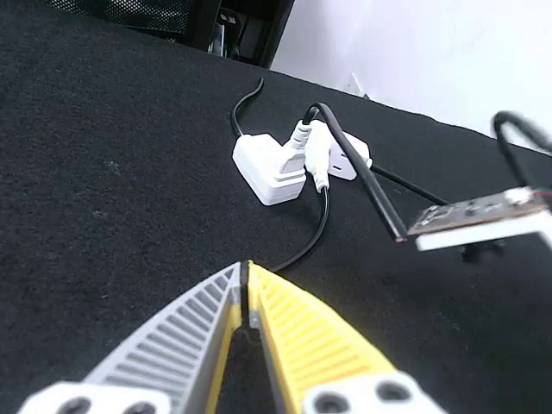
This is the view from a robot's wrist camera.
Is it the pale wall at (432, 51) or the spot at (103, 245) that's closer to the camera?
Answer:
spot at (103, 245)
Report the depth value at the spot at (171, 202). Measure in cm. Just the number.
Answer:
22.2
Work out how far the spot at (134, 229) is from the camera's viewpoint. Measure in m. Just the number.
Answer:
0.200
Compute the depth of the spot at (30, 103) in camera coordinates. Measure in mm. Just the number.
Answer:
240
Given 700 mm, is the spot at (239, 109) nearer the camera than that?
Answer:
yes
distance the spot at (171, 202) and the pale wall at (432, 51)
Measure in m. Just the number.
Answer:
1.202
